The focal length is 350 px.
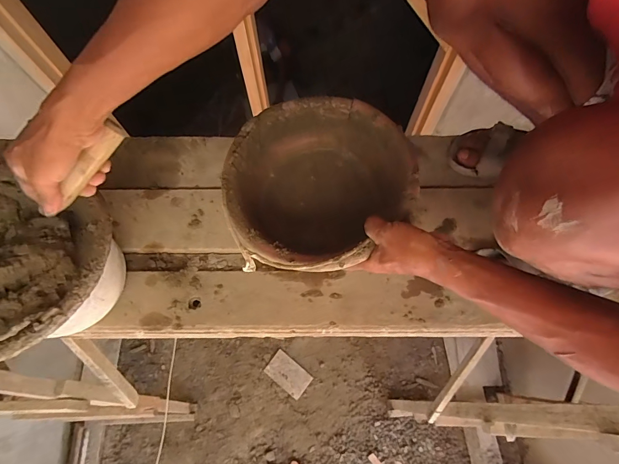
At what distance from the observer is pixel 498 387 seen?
2371mm

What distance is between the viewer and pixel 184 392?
7.913 ft

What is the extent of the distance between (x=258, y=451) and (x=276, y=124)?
2.38 m

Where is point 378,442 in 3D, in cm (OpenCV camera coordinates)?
(44.9, 138.0, 226.4)

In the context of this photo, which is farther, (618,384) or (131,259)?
(131,259)

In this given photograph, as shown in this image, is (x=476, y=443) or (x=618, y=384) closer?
(x=618, y=384)

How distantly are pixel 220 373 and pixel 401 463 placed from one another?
1.33m

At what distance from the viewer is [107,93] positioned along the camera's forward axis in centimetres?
33.5

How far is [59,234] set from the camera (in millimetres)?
435

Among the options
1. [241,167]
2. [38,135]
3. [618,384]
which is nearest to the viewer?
[618,384]

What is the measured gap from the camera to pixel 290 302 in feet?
1.77

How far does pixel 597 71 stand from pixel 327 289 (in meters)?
0.43

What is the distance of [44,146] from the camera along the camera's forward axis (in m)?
0.34

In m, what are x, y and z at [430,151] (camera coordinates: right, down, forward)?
(0.225, -0.150, 0.645)

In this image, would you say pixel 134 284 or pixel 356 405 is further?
pixel 356 405

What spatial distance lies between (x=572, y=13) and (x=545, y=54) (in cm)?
4.4

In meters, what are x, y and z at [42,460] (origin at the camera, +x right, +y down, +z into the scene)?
(-1.588, 1.362, 2.057)

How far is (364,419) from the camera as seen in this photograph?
7.631 ft

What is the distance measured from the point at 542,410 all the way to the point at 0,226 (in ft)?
4.27

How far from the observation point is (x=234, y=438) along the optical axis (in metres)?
2.30

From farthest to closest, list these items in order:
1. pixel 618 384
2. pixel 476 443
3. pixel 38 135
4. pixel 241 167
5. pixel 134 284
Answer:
pixel 476 443, pixel 134 284, pixel 241 167, pixel 38 135, pixel 618 384

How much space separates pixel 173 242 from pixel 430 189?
0.45 metres

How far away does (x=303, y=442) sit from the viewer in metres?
2.29
